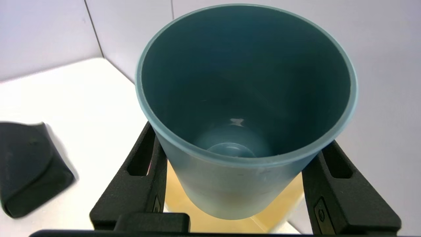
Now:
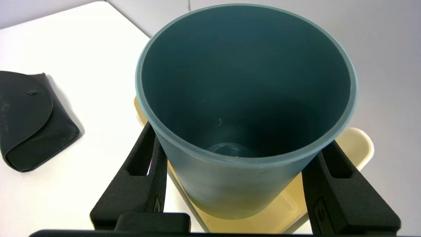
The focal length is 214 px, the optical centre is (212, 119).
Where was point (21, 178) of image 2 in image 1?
[13, 225]
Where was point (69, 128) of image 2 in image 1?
[65, 174]
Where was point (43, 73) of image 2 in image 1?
[42, 122]
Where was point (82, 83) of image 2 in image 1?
[78, 132]
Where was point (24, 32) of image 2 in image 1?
[25, 85]
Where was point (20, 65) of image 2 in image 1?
[19, 115]
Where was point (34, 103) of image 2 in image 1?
[34, 152]
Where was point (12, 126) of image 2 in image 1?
[13, 174]
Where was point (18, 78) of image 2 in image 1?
[20, 128]
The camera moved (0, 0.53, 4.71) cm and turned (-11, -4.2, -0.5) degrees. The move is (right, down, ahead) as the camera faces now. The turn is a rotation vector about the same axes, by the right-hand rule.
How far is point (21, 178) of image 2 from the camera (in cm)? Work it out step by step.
In image 1: (13, 225)
Lens distortion: small
Without the rotation = (13, 225) rotated by (11, 4.2, 0.5) degrees = (52, 172)
Shift in x = 52 - 21 = 31 px
Pixels from centre = 52 - 212 = -160 px
Depth = (focal length * move right - pixels from centre * move ahead) / shift = (214 * 0 - (-160) * 4.71) / 31 = (0 - (-753.6)) / 31 = 753.6 / 31 = 24.3 cm
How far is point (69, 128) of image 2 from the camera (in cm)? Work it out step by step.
In image 1: (65, 174)
Lens distortion: small
Without the rotation = (65, 174) rotated by (11, 4.2, 0.5) degrees = (90, 129)
Shift in x = 90 - 69 = 21 px
Pixels from centre = 90 - 212 = -122 px
Depth = (focal length * move right - pixels from centre * move ahead) / shift = (214 * 0 - (-122) * 4.71) / 21 = (0 - (-574.62)) / 21 = 574.62 / 21 = 27.4 cm
